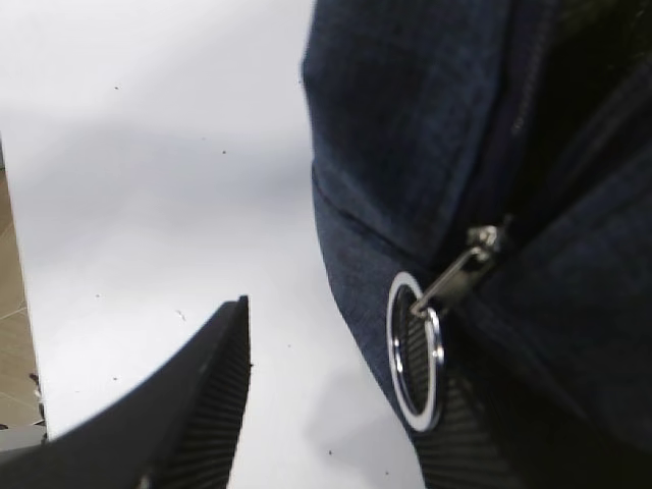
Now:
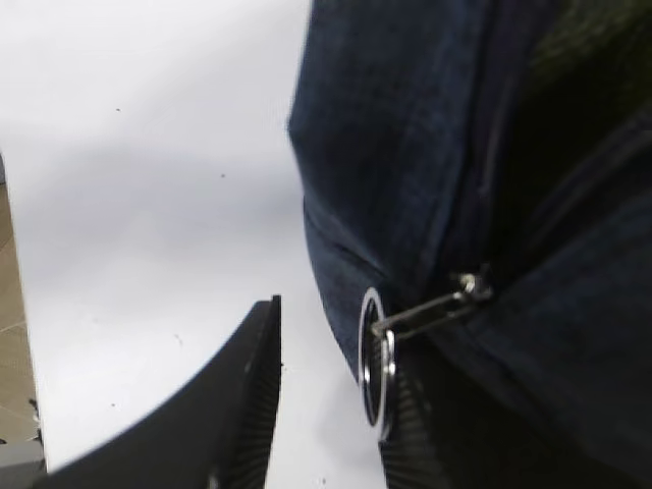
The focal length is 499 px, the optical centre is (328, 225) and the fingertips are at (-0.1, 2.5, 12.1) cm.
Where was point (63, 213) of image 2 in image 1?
[61, 193]
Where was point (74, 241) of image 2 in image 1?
[73, 221]
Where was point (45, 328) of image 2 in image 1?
[44, 304]
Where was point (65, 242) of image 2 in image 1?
[64, 222]
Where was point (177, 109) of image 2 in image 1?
[177, 85]
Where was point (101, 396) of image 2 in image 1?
[102, 370]
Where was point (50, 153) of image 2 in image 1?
[48, 134]
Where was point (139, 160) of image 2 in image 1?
[137, 137]
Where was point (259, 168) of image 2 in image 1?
[262, 143]
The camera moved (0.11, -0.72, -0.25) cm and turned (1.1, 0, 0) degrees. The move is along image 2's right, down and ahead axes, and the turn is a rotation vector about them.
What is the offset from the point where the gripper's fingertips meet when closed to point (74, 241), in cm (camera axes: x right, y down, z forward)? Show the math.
Match in image 1: (73, 221)
Lens distortion: small, but the parallax is too slight for a reliable depth
Depth ≈ 25.1 cm
Right of the camera ≈ -12.6 cm
Down from the camera ≈ 0.8 cm
Offset = (right, down, depth) - fingertips = (-12.6, 0.8, 25.1) - (-0.1, 2.5, 12.1) = (-12.5, -1.7, 13.0) cm
Would closing now pinch that exact spot? no
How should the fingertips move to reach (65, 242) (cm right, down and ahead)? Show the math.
Match in image 1: (64, 222)
Lens distortion: small, but the parallax is too slight for a reliable depth
Depth ≈ 25.1 cm
Right of the camera = (x - centre x) × depth / focal length = (65 - 328) × 25.1 / 499 = -13.2 cm
Down from the camera = (y - centre y) × depth / focal length = (242 - 225) × 25.1 / 499 = 0.9 cm
Offset = (right, down, depth) - fingertips = (-13.2, 0.9, 25.1) - (-0.1, 2.5, 12.1) = (-13.1, -1.6, 13.0) cm
Would closing now pinch that exact spot? no
